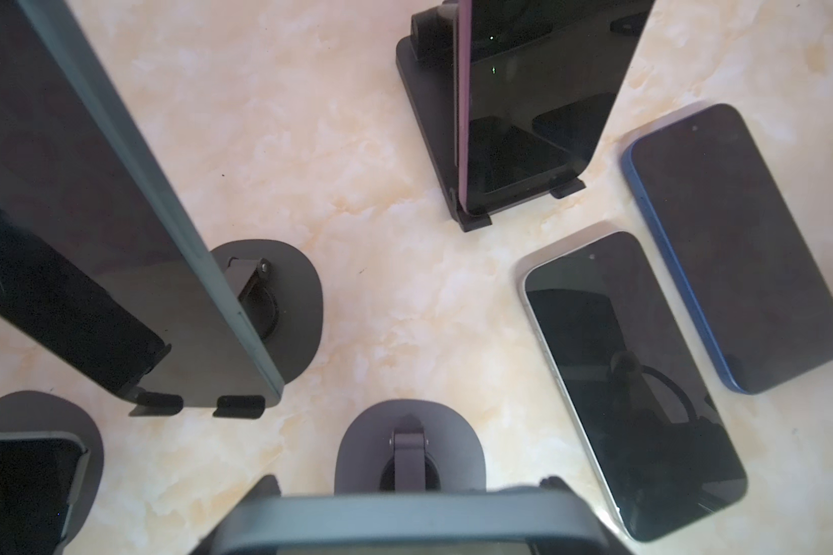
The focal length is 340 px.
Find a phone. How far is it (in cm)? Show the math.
Pixel: (765, 311)
Opposite edges: (674, 278), (794, 220)
Size in pixels = √((794 − 674)² + (278 − 220)²) = 133 px
Real size ≈ 7.4 cm
Depth = focal length × real size / size in pixels = 340 × 7.4 / 133 = 18.9 cm
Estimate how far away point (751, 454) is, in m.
0.184
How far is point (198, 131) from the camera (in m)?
0.211
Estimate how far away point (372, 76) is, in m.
0.213
